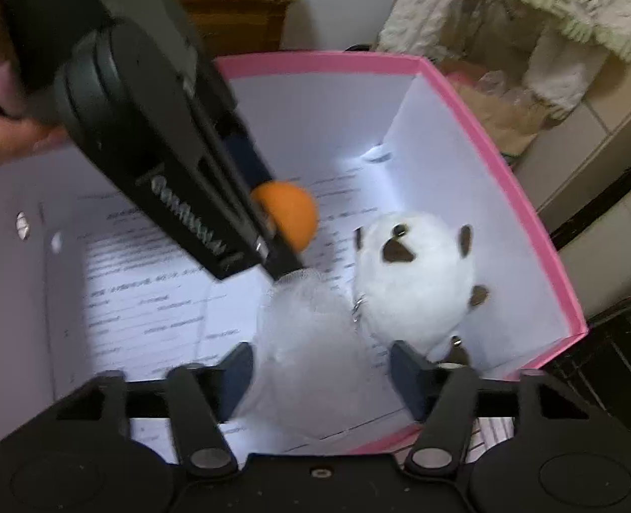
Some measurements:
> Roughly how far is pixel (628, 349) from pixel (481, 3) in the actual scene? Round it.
about 106 cm
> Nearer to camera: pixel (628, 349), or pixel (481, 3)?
pixel (628, 349)
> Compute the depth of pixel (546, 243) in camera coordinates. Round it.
about 17 cm
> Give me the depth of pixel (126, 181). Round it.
about 8 cm
